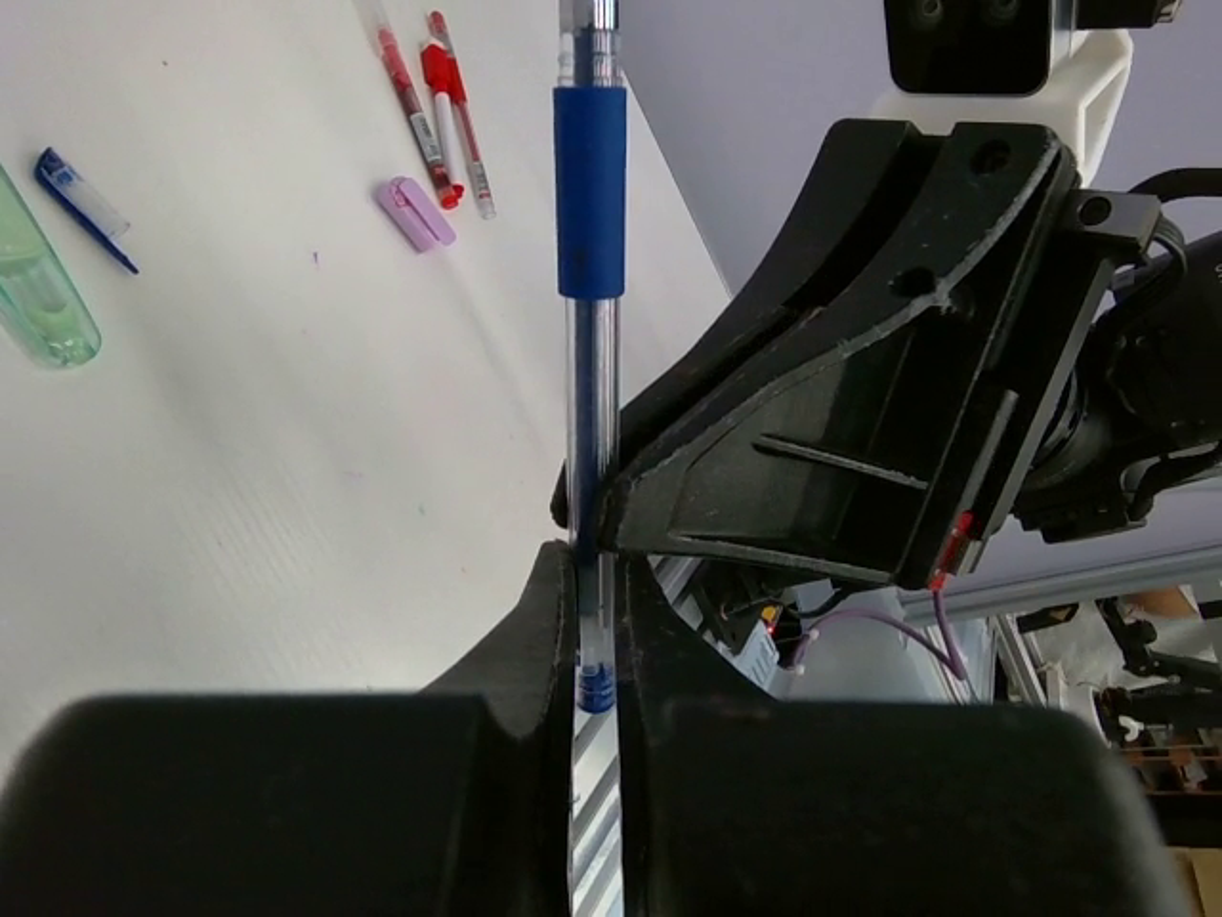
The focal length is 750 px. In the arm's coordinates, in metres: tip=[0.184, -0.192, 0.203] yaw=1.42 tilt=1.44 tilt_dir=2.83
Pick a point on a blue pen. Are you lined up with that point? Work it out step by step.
Blue pen: pixel (58, 176)
Where the gripper would land if it went straight down: (604, 562)
Offset right in the image ≈ -0.093 m
Offset up in the image ≈ 0.170 m
Image right, in the arm's axes = (cos(yaw), sin(yaw)) = (cos(1.42), sin(1.42)) = (0.150, 0.989)
Image up, in the arm's axes = (-sin(yaw), cos(yaw)) = (-0.989, 0.150)
Move = offset right × image right + offset up × image up = -0.093 × (0.150, 0.989) + 0.170 × (-0.989, 0.150) = (-0.182, -0.066) m
New position = tip + move = (0.184, -0.192) + (-0.182, -0.066) = (0.002, -0.258) m
Length of the move = √((-0.182)² + (-0.066)²) = 0.194 m
Lined up (within 0.02 m)? 0.194 ≥ 0.02, so no
